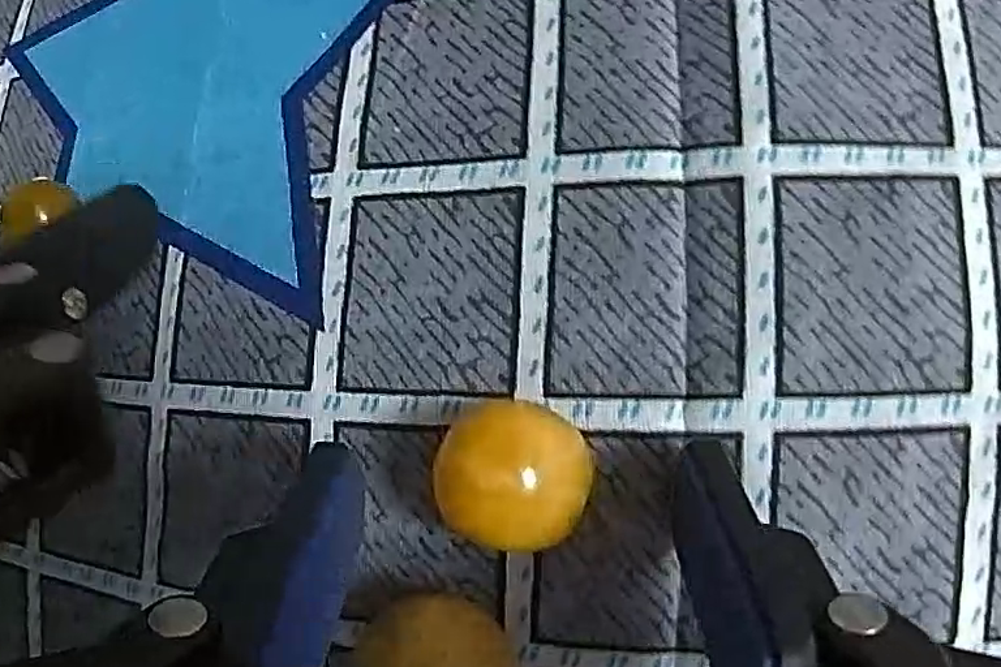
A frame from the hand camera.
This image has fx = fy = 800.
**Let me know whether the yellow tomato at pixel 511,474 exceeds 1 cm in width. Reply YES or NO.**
YES

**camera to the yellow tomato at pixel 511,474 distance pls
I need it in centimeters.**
I'd say 11.5 cm.

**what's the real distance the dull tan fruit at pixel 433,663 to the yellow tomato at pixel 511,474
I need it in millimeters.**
Close to 32 mm.

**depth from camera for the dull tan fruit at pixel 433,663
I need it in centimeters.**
About 11.1 cm.

